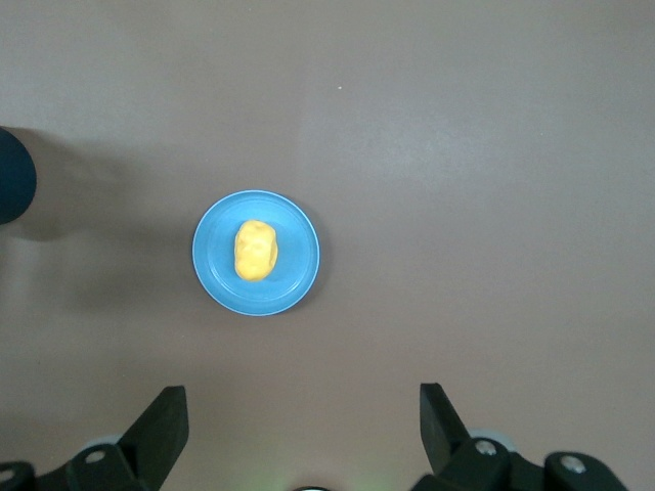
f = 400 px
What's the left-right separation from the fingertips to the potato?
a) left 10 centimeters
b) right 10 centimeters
a)

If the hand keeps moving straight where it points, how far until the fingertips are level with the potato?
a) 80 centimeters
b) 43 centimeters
b)

